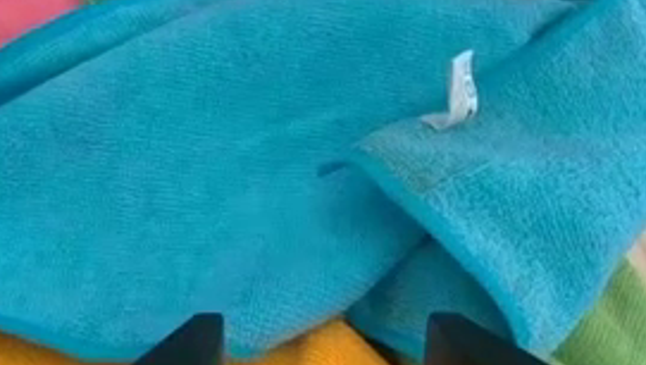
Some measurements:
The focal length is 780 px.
I want to know how far the surface at <320, 79> is from the camera. Answer in a sentence.
The surface at <320, 79> sits 9.1 inches from the camera.
I need to know which of the surface at <609, 335> and the surface at <373, 223> is farther from the camera. Answer in a sentence.
Of the surface at <609, 335> and the surface at <373, 223>, the camera is farther from the surface at <609, 335>.
what depth is the surface at <582, 118> at
Answer in a sentence.
The camera's distance to the surface at <582, 118> comes out to 8.7 inches.
